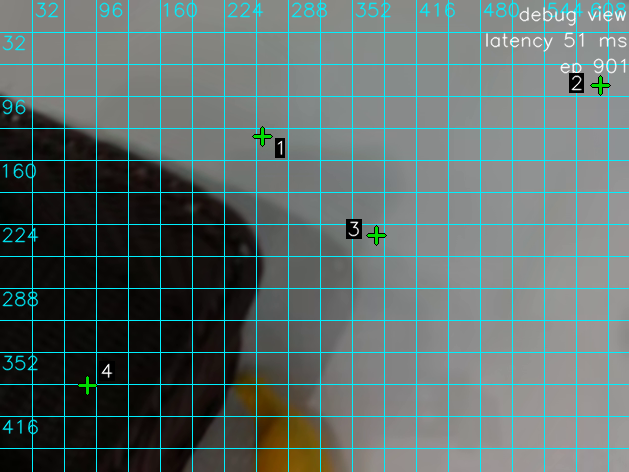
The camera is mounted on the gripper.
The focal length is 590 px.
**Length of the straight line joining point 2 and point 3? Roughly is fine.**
That's roughly 15 centimetres.

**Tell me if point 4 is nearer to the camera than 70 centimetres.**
Yes.

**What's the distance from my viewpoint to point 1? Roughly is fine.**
Approximately 38 centimetres.

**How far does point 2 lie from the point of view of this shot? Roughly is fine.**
Around 34 centimetres.

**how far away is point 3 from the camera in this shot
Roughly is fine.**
34 centimetres, roughly.

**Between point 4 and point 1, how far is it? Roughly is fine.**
I'd say 18 centimetres.

